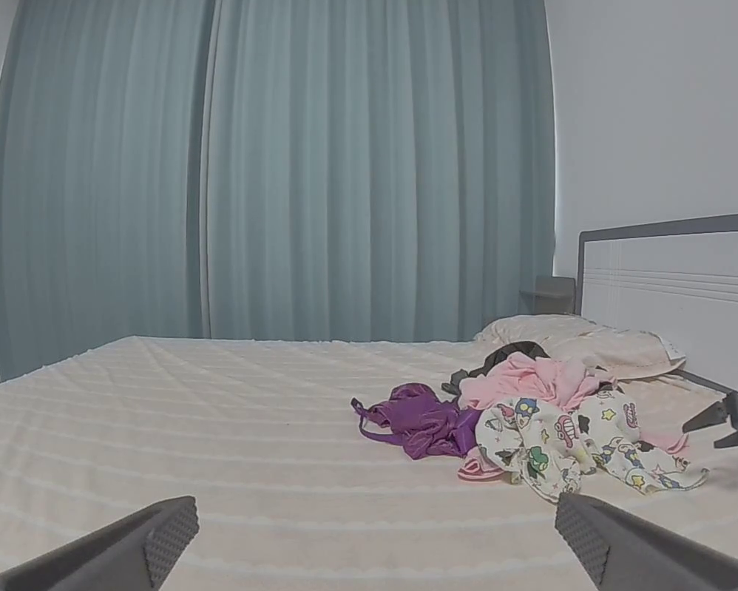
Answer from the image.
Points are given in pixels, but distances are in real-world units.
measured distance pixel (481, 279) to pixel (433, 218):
1.3 ft
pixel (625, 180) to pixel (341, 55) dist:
4.6 ft
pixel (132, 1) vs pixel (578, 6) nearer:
pixel (578, 6)
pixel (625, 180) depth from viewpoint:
4.0 ft
